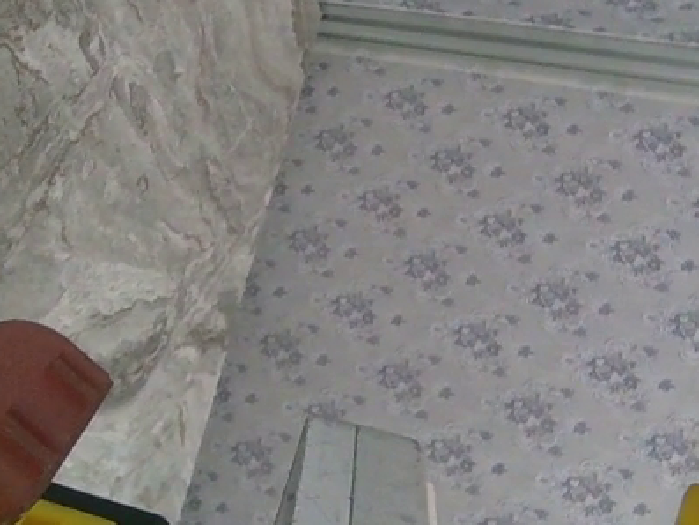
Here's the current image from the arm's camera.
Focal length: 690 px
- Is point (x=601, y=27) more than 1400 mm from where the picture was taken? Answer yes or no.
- No
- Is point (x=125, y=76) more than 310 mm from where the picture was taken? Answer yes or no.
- Yes
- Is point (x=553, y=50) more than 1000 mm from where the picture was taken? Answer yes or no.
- No
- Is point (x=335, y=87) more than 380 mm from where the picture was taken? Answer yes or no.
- Yes
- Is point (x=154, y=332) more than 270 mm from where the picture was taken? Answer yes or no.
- Yes
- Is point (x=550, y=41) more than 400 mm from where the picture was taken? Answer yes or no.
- Yes
